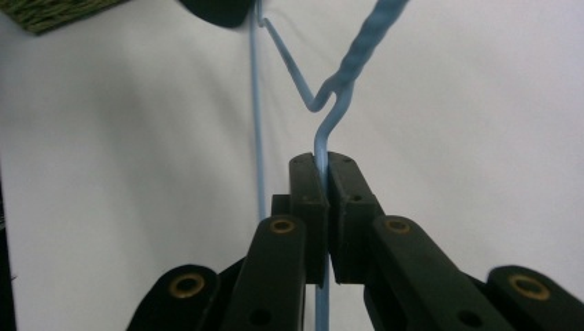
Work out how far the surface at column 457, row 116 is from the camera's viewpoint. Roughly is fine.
Maybe 22cm.
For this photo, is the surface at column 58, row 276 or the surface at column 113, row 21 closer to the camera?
The surface at column 58, row 276 sits closer.
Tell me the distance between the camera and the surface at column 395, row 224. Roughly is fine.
Approximately 8cm.
